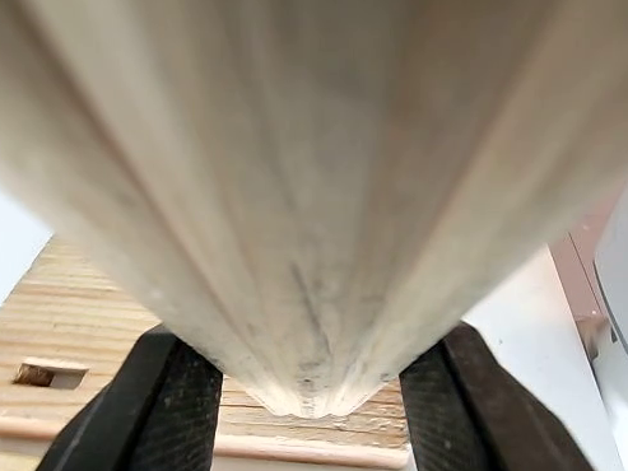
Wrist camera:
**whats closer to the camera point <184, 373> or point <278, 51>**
point <278, 51>

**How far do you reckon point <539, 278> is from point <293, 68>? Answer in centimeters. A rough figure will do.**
31 centimetres

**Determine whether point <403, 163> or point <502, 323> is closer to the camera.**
point <403, 163>

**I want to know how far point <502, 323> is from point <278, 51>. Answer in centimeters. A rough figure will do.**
27 centimetres

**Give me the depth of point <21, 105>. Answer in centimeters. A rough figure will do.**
4 centimetres

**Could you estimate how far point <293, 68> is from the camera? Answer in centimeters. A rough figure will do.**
4 centimetres

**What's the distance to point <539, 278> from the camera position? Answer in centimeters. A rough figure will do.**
30 centimetres

